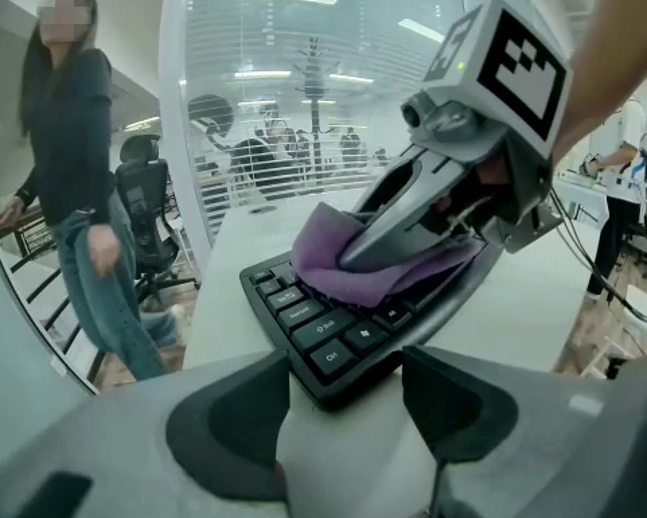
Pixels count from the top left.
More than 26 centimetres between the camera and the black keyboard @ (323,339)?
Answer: no
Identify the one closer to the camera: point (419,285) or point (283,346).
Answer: point (283,346)
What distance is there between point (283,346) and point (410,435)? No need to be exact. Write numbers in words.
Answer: eight centimetres
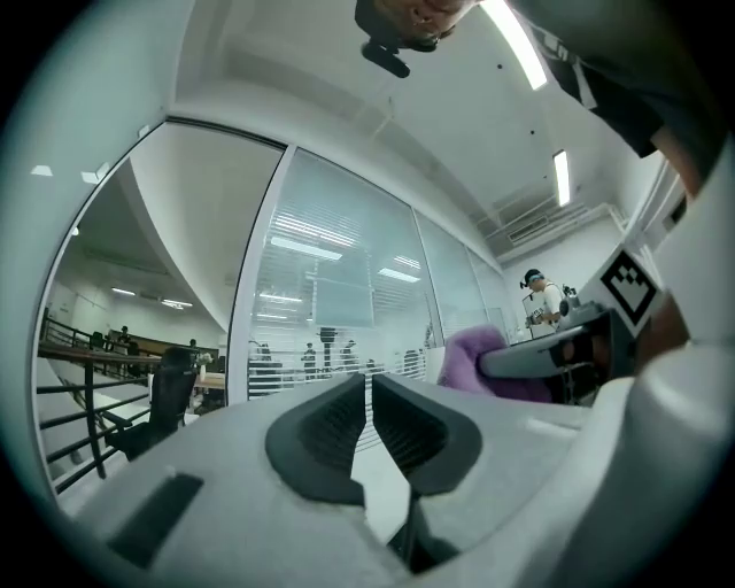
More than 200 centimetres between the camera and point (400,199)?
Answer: no
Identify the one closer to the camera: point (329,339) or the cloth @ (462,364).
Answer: the cloth @ (462,364)
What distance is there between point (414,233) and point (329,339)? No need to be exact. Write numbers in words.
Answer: one hundred six centimetres
